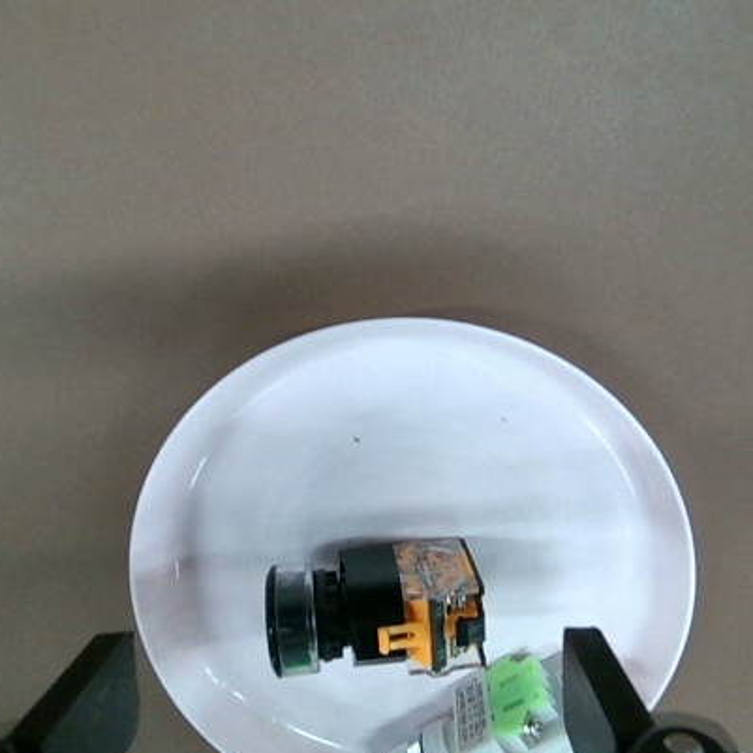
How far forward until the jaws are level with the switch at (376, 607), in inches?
2 inches more.
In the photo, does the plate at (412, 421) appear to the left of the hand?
no
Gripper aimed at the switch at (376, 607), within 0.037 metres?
yes
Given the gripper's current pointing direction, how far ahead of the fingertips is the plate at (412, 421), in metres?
0.08 metres along the approach axis.
